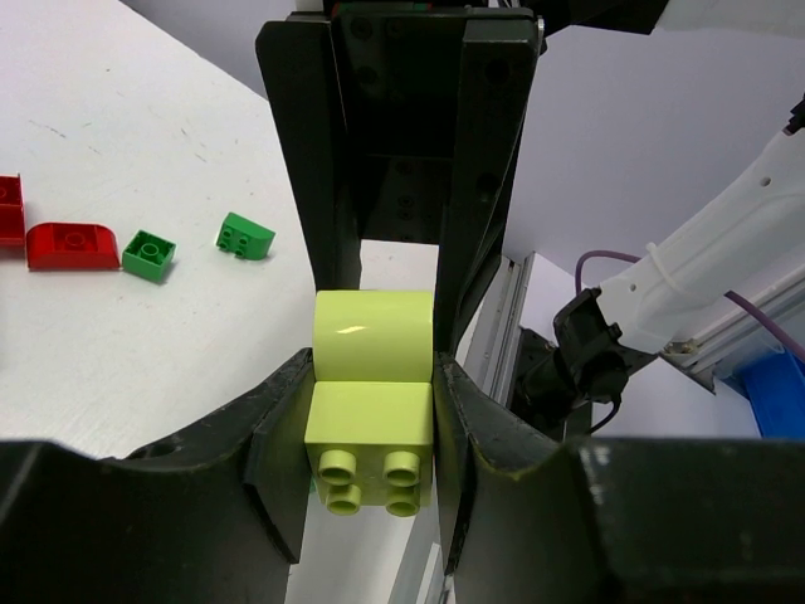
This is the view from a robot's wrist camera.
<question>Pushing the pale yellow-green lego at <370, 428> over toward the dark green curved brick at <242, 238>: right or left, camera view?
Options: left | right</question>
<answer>left</answer>
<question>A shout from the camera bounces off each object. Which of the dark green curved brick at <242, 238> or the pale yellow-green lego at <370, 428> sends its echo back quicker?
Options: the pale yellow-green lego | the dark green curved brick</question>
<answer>the pale yellow-green lego</answer>
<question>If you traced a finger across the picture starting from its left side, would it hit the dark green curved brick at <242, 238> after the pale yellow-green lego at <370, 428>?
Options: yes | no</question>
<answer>no</answer>
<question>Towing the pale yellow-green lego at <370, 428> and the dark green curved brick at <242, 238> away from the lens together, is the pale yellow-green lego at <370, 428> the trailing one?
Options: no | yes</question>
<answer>yes</answer>
